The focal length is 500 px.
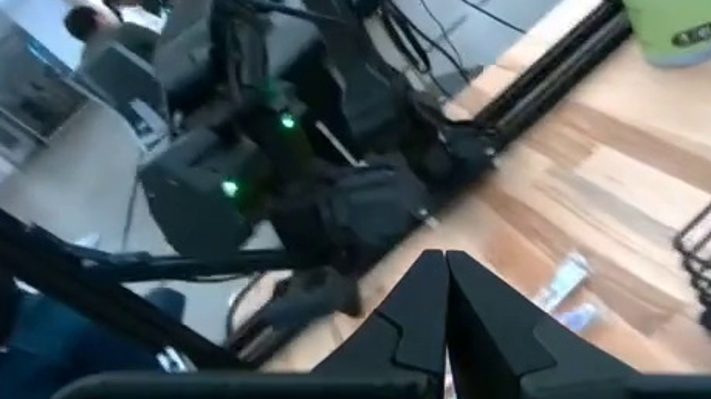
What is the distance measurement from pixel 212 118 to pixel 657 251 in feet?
1.193

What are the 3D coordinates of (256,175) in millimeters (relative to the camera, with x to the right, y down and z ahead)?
(-63, -16, 332)

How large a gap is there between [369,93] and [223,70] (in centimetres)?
21.6

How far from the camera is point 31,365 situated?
0.940 metres

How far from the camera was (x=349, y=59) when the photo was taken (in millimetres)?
522

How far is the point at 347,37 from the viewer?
513mm

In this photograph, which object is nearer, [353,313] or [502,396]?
[502,396]

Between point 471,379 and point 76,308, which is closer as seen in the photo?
point 471,379

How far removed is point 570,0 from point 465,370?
2.558 ft

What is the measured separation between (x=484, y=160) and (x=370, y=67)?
0.584 ft

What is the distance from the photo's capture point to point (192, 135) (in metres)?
0.327

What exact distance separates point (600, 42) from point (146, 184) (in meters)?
0.548

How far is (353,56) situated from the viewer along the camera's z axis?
520 mm

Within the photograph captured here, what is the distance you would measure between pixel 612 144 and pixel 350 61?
287mm

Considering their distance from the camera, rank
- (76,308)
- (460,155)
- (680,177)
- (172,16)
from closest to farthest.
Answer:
1. (172,16)
2. (680,177)
3. (76,308)
4. (460,155)

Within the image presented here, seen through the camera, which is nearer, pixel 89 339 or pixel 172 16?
pixel 172 16

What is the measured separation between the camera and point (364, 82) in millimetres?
525

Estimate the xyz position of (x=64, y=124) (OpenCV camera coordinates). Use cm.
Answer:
(-273.0, -71.4, 493.4)

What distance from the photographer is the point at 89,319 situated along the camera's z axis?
530mm

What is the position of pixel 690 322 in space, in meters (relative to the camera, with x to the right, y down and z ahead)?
(0.246, 0.091, 0.351)

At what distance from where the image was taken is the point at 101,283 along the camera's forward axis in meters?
0.522

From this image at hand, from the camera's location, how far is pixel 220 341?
2.245ft

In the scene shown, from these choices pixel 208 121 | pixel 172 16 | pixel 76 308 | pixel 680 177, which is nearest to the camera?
pixel 208 121
